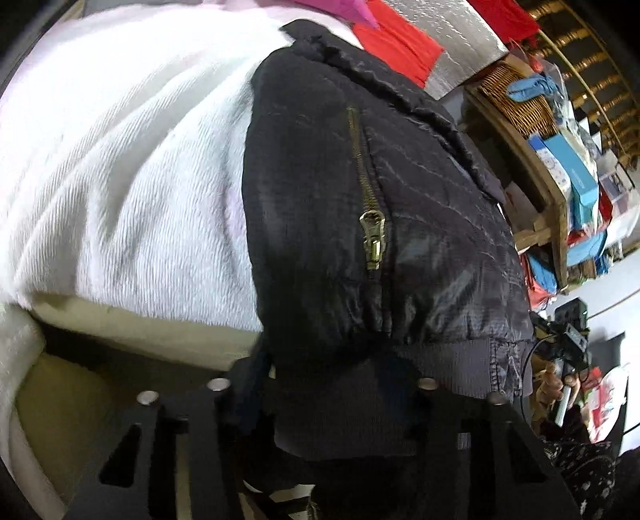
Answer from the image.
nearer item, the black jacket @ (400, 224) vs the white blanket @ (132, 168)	white blanket
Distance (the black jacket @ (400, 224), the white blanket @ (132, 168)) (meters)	0.13
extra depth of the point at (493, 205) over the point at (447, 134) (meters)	0.08
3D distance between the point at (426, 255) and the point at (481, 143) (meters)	1.41
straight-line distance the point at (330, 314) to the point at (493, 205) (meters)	0.43
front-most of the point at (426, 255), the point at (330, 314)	point at (330, 314)
